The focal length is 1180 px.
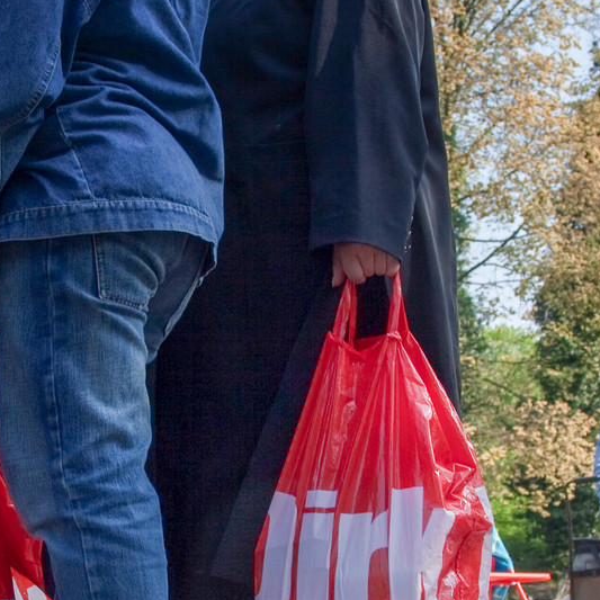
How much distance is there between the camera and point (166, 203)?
2.12m

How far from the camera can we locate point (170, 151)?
2.18 m

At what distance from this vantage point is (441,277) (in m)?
2.75

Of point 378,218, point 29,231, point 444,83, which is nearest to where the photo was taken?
point 29,231

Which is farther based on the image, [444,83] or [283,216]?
[444,83]

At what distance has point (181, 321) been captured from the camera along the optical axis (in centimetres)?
281

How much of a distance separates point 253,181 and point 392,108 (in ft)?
1.22

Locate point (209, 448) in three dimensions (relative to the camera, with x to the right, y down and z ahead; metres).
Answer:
(-0.21, 0.34, 2.72)

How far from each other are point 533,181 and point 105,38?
1765 cm

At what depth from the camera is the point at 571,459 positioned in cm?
1891

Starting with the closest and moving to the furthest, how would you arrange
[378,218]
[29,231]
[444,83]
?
[29,231] → [378,218] → [444,83]

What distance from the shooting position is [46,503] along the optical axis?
2047mm

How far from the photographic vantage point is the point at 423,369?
8.06 feet

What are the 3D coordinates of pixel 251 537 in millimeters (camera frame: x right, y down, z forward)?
(-101, 496, 2464)

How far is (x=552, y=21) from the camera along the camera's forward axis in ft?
64.3

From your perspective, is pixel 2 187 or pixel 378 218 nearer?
pixel 2 187

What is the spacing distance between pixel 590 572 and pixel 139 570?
22.4 ft

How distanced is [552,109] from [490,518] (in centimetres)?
1758

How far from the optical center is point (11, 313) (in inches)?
82.9

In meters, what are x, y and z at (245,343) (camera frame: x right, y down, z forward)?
(-0.12, 0.10, 2.73)

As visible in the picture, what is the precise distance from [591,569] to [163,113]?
6.96 m

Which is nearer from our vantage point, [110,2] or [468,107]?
[110,2]

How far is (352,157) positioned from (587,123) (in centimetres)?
1902
